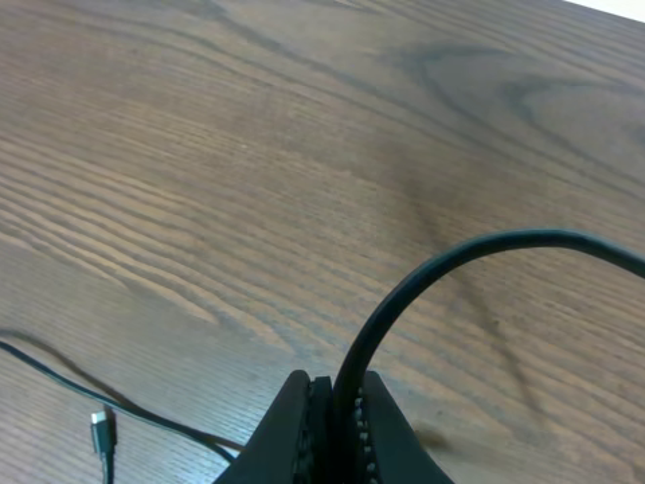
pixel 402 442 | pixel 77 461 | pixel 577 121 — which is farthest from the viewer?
pixel 577 121

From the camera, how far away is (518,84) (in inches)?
13.72

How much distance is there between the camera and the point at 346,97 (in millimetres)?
356

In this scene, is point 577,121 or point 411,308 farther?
point 577,121

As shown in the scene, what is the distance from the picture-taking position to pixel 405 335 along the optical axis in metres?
0.311

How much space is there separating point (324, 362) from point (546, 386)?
0.155 metres

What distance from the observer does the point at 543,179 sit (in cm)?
33.0

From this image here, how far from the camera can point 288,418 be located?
71 mm

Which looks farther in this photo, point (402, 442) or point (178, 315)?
point (178, 315)

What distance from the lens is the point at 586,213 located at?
32.1cm

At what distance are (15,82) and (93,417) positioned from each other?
0.947ft

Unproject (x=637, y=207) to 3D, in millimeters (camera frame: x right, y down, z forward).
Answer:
(238, -26, 320)

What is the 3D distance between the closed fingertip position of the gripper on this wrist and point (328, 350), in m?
0.222

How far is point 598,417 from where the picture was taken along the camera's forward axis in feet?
0.952

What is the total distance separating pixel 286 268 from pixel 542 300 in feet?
0.616

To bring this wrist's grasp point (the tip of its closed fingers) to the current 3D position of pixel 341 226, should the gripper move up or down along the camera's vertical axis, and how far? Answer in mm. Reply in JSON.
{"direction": "up", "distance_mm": 46}

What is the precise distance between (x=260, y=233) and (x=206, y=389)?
0.119 metres

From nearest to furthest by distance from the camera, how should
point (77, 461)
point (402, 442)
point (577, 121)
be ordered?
point (402, 442), point (77, 461), point (577, 121)

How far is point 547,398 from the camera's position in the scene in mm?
295

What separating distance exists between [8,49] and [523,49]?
44.4 centimetres

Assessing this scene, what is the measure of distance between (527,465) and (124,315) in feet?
0.998

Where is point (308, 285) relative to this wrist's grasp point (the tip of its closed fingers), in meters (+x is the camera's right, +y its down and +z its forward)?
(-0.012, -0.002, 0.229)

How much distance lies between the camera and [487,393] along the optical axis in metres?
0.299

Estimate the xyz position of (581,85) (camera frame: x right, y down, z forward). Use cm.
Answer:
(21.0, -12.7, 34.4)

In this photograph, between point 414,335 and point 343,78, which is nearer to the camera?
point 414,335

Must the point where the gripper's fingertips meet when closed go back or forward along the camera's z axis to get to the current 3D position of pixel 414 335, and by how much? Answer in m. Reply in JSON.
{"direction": "forward", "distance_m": 0.216}

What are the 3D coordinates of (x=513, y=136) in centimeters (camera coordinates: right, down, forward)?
(15.1, -8.3, 33.9)
